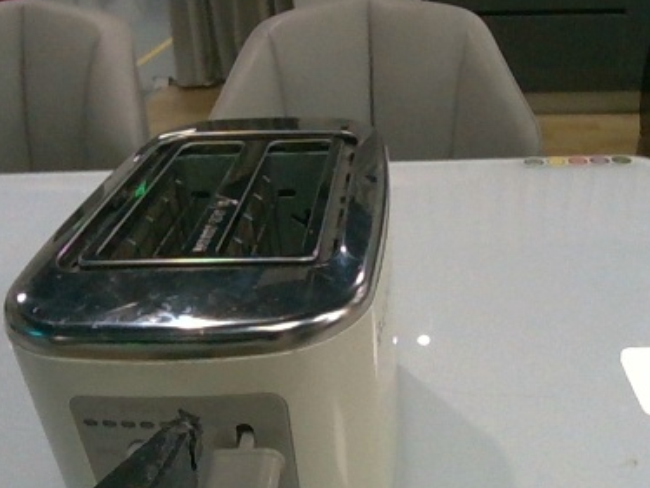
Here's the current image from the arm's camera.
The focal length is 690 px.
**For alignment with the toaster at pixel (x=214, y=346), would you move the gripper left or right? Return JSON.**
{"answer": "left"}

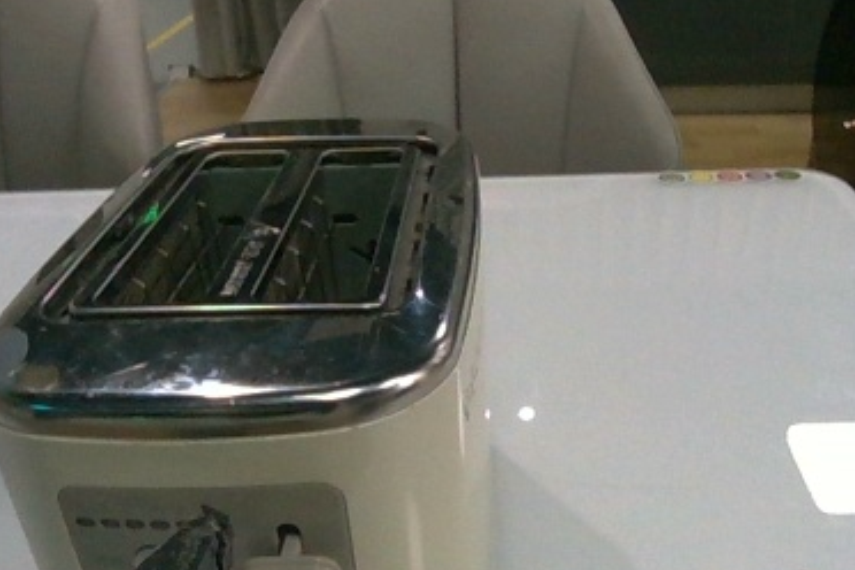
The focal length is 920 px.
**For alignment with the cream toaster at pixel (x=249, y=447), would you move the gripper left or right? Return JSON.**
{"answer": "left"}

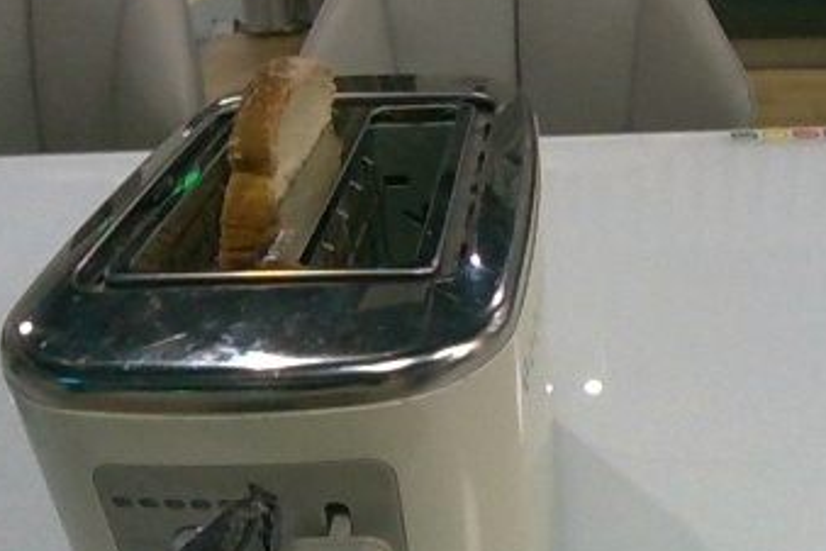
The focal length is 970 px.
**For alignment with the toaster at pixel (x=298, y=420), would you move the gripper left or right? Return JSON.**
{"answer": "left"}

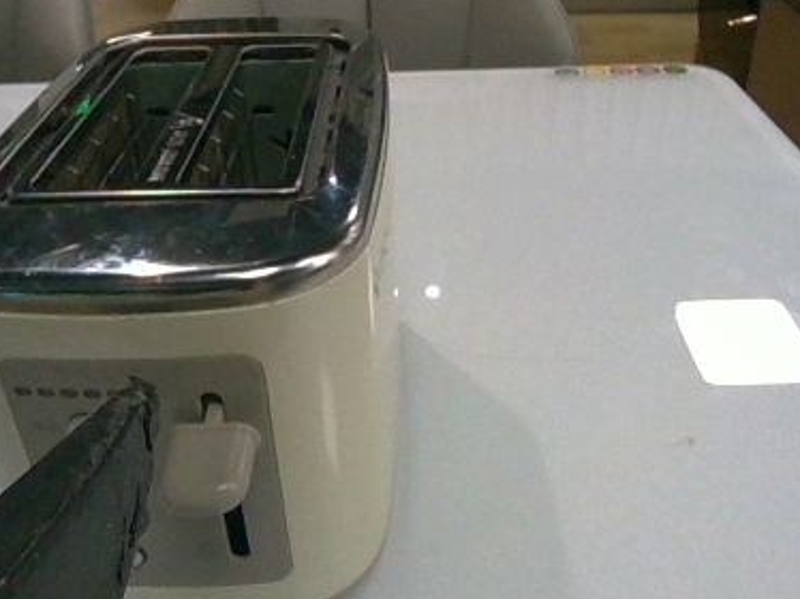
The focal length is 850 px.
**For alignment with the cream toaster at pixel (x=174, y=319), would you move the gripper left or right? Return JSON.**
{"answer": "left"}

